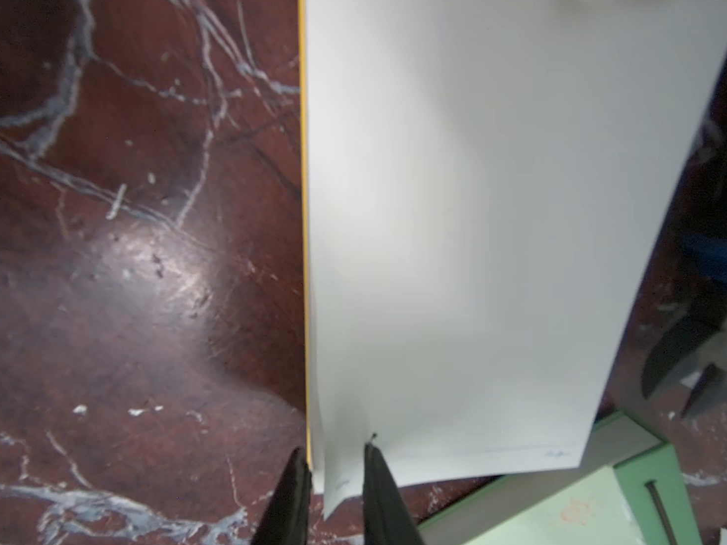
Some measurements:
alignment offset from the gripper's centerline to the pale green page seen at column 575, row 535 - 4 in right / 2 in down
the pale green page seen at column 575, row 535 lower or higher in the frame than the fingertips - lower
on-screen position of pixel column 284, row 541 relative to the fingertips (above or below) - below
